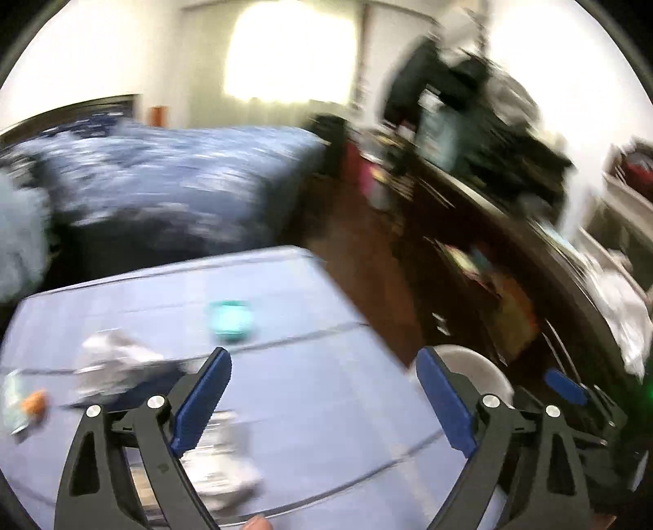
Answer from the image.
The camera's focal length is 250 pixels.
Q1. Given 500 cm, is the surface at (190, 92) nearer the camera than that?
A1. Yes

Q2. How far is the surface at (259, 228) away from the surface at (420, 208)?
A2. About 87.4 cm

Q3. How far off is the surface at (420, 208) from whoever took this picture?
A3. About 112.9 cm

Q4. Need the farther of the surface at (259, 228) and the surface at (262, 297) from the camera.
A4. The surface at (259, 228)

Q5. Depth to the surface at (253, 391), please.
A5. About 21.6 cm

